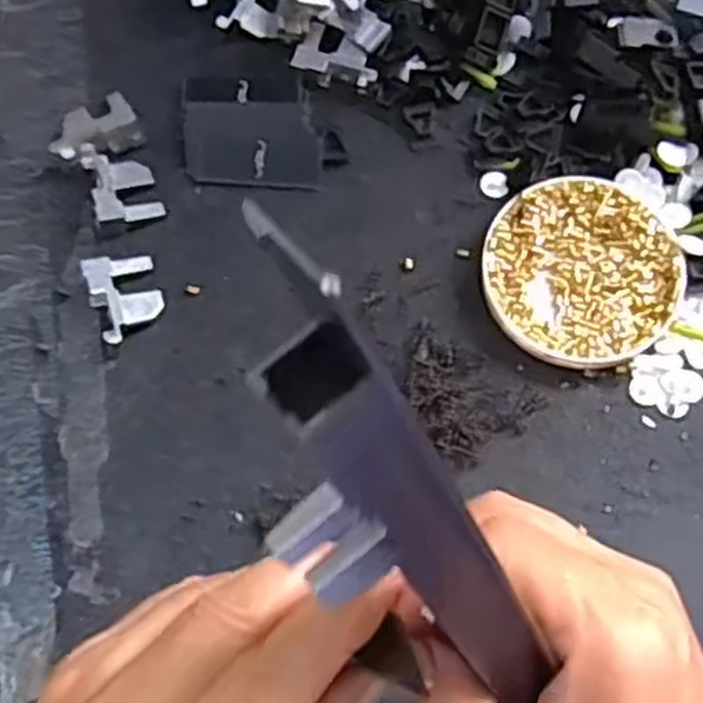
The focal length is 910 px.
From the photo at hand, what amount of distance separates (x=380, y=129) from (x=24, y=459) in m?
0.192

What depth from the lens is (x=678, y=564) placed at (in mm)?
323

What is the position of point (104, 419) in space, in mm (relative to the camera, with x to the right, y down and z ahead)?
(-92, 25, 344)

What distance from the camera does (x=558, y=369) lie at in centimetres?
34.7

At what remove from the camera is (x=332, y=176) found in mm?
373

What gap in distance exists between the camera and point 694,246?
0.349 metres

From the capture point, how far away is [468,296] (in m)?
0.355

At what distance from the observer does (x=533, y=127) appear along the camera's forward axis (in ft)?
1.221

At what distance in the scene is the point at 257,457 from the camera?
1.109 feet

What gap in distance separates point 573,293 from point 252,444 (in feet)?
0.448

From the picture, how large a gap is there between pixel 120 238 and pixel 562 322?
0.178m

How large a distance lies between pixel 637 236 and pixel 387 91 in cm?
12.1

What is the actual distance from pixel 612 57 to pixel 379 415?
17.3cm

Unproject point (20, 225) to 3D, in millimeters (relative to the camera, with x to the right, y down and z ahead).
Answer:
(-134, -51, 373)

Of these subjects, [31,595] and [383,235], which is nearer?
[31,595]

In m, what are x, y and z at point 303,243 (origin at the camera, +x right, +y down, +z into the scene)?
(-0.019, -0.043, 0.365)

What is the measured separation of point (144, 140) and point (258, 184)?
2.01 inches

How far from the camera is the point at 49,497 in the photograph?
0.335 metres

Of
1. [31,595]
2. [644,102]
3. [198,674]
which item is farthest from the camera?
[644,102]

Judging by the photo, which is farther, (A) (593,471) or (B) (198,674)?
(A) (593,471)

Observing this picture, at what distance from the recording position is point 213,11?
1.270 feet

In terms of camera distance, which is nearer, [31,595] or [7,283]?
[31,595]

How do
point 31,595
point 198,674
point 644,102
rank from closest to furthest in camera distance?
point 198,674
point 31,595
point 644,102
